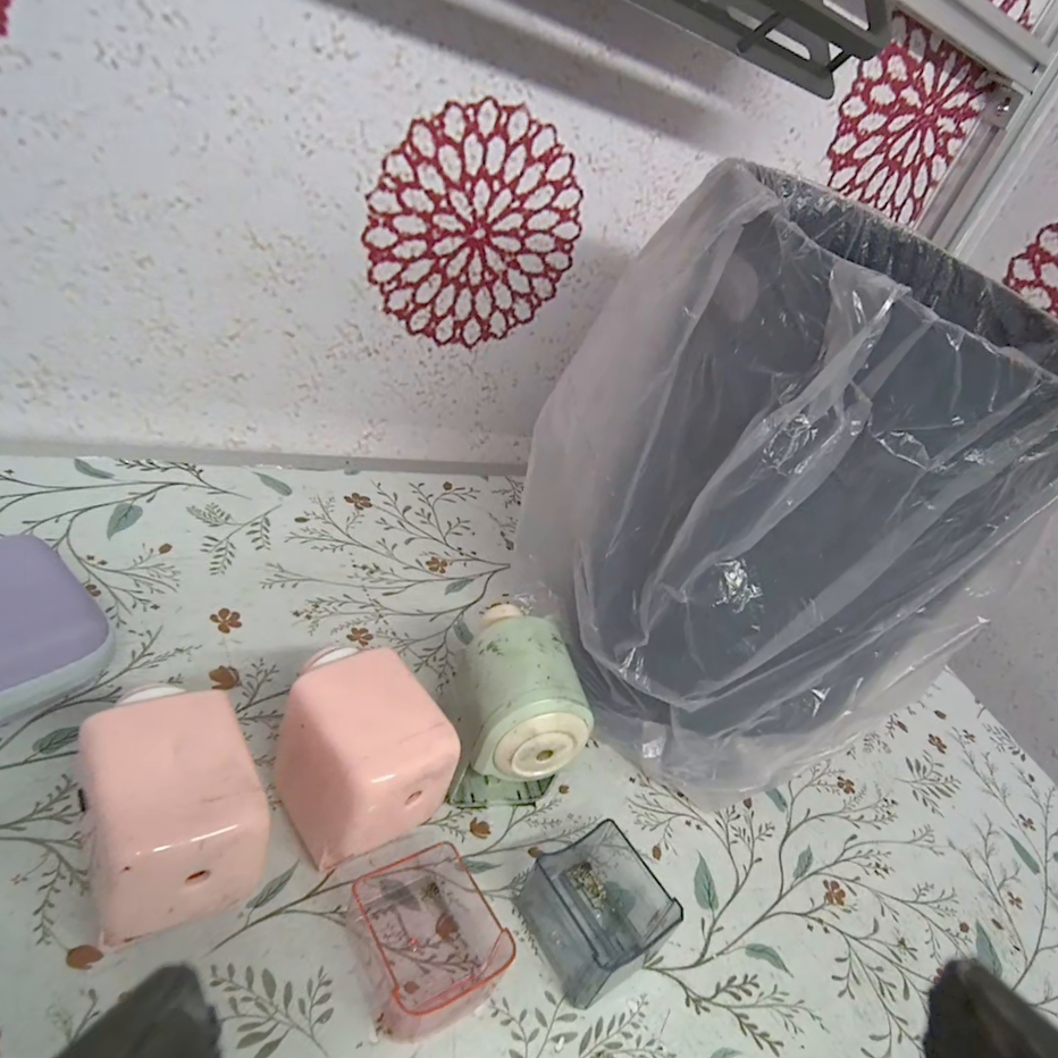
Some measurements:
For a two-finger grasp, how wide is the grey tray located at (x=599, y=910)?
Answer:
0.068 m
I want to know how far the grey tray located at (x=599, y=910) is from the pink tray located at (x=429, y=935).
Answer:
0.082 m
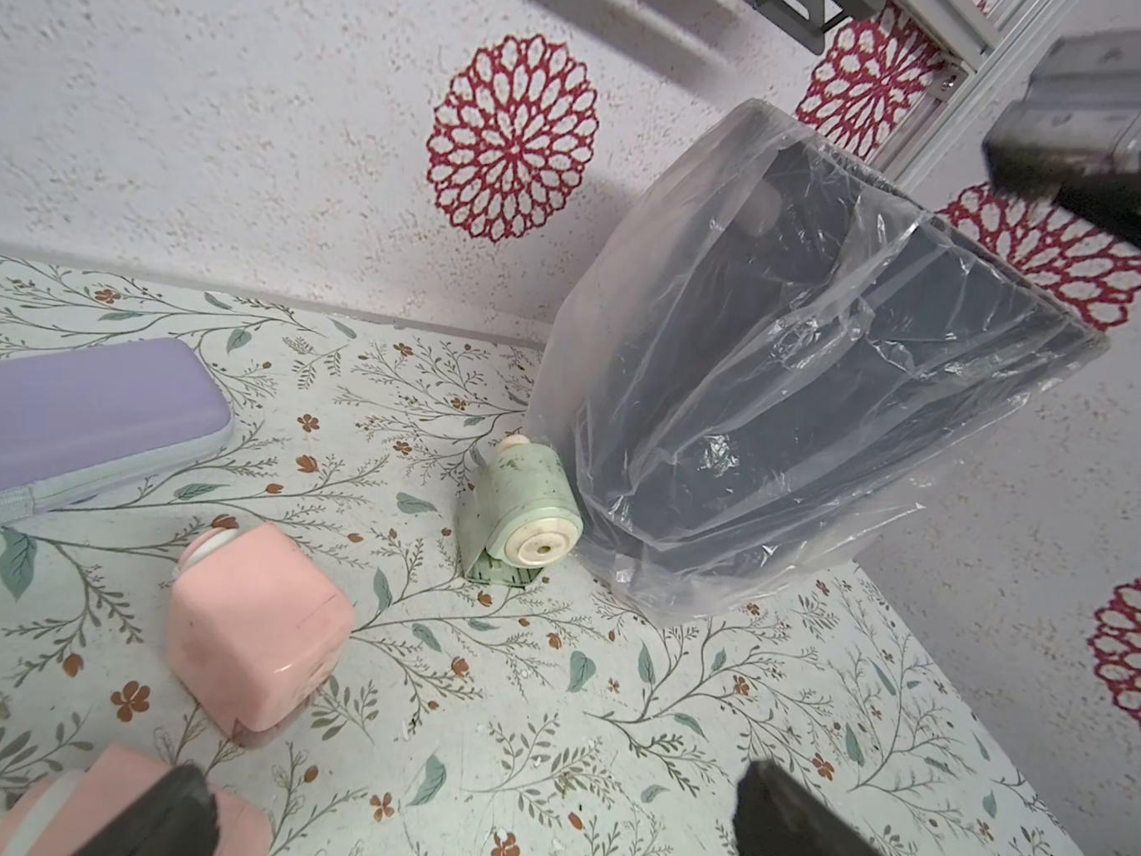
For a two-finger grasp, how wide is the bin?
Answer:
0.242 m
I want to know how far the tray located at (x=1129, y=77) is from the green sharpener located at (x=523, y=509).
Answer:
0.313 m
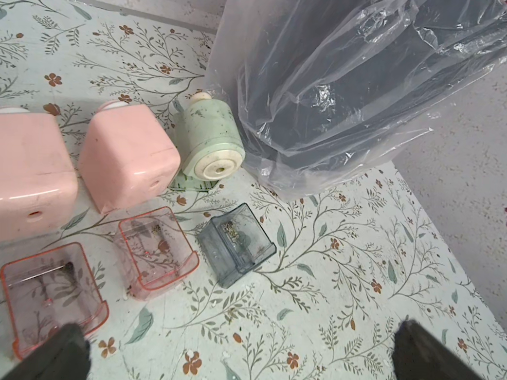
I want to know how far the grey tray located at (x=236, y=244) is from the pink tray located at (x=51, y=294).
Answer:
0.161 m
